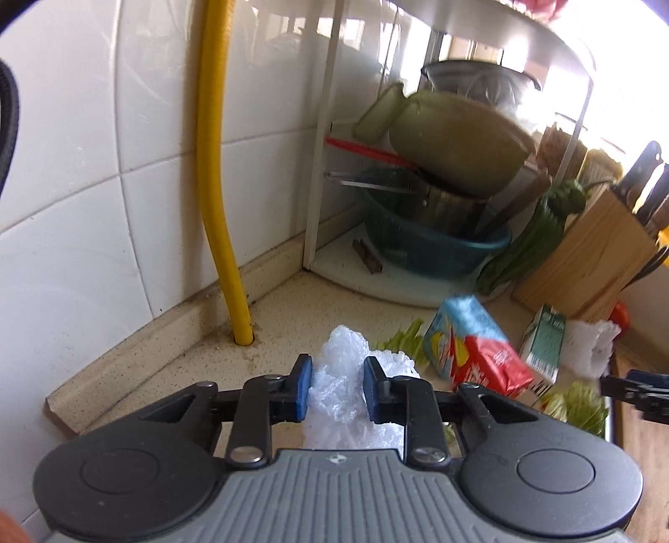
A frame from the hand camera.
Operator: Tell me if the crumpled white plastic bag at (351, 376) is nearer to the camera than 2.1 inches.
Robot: No
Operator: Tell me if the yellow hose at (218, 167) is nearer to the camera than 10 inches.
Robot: Yes
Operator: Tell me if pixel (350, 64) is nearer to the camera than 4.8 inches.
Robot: No
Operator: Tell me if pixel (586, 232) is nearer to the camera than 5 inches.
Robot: No
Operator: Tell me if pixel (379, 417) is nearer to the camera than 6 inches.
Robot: Yes
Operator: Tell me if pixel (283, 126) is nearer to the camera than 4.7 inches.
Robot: No
